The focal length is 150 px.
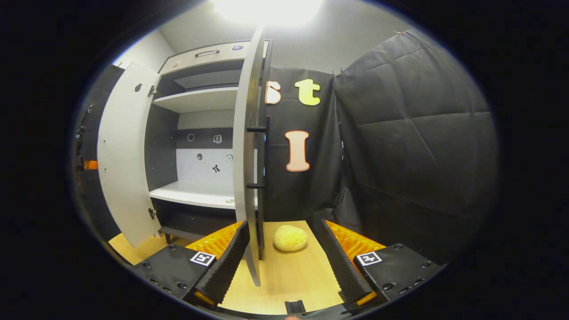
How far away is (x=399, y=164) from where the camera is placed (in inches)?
18.50

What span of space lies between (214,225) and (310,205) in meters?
0.71

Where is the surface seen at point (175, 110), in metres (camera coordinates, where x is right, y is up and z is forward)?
(-0.557, 0.305, 0.516)

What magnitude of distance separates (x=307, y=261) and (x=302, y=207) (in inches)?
21.39

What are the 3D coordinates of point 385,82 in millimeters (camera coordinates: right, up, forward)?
(488, 447, 462)

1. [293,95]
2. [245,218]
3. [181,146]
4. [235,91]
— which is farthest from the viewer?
[293,95]

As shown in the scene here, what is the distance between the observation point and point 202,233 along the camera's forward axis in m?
0.47

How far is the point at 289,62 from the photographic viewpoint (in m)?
0.97

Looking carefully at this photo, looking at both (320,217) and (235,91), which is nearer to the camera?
(235,91)

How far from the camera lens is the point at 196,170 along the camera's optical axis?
0.65m

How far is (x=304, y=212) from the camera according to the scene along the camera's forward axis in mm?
1032

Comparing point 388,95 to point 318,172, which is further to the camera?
point 318,172

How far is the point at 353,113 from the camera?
30.63 inches

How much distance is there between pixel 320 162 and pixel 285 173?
275mm

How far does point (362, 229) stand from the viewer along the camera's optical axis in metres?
0.74

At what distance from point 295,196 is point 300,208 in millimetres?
123

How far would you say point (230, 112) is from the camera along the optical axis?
0.65 m

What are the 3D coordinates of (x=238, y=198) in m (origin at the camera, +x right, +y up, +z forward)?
(-0.064, -0.054, 0.183)

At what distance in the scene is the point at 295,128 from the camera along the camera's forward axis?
0.96 metres

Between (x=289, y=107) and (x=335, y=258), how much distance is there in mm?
1026

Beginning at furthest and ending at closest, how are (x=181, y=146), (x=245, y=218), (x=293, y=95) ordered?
(x=293, y=95), (x=181, y=146), (x=245, y=218)

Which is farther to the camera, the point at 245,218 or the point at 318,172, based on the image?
the point at 318,172

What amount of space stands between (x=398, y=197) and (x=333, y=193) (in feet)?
1.84
